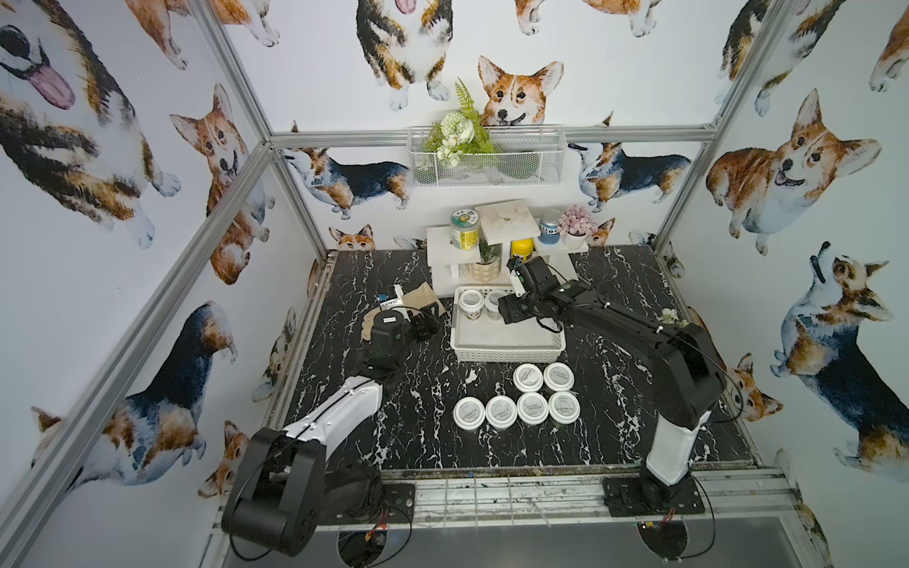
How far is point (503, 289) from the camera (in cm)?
104.0
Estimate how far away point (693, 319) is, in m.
1.102
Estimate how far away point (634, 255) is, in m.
1.235
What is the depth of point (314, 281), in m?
1.213
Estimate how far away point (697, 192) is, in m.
1.065
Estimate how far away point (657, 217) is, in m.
1.190
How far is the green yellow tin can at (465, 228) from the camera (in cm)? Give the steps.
Real size: about 11.4 cm
Endpoints: (465, 208), (465, 249)
Size in the image = 249 - 208 = 41 px
Focal length: about 350 px
Distance = focal length * real size / size in the image = 350 * 11.4 / 41 = 97.3 cm
